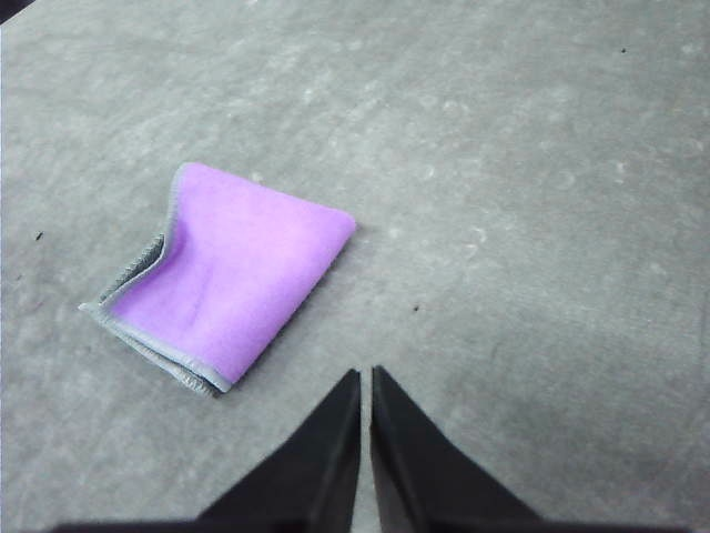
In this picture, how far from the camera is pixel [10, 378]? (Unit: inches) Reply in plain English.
Its depth is about 12.4 inches.
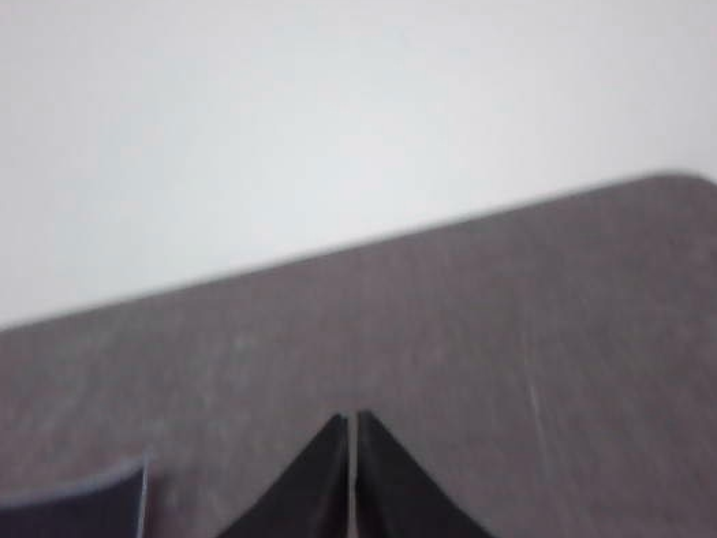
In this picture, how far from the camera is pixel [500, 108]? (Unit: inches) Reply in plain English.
Its depth is about 28.6 inches.
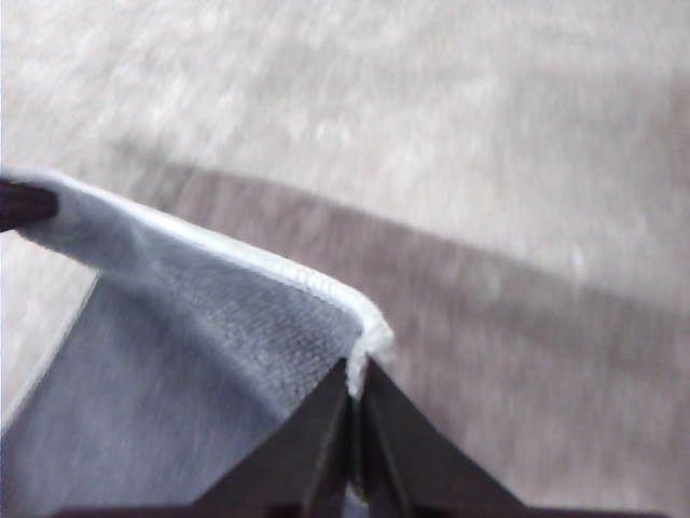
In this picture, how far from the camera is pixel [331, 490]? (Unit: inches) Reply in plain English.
Its depth is about 3.3 inches.
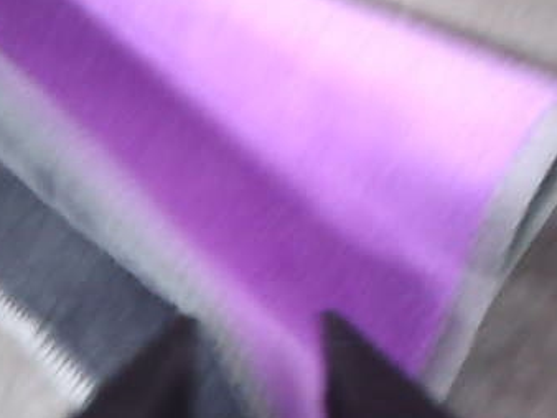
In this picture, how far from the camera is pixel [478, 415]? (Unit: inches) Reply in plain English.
Its depth is about 6.0 inches.
